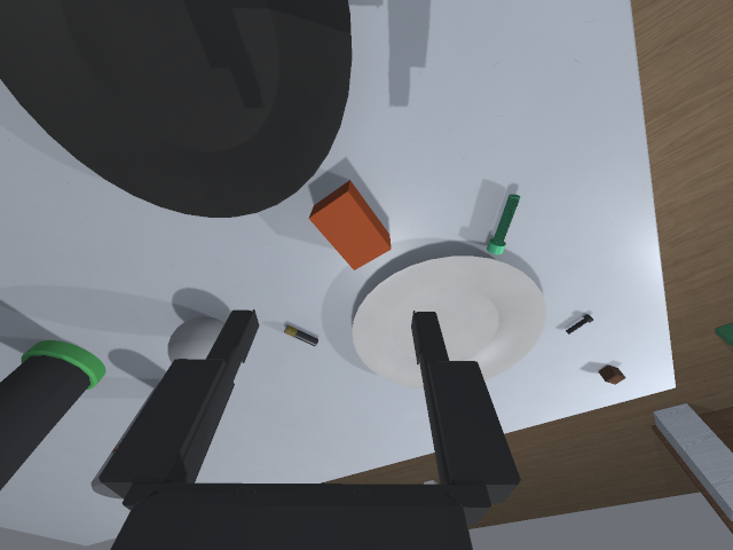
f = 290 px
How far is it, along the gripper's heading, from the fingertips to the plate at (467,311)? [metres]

0.131

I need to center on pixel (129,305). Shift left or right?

left

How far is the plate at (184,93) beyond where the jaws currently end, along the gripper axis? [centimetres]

13.5

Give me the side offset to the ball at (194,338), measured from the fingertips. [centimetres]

left 16.6

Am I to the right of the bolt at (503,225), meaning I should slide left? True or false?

false

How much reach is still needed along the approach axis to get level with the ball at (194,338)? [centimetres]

9.0

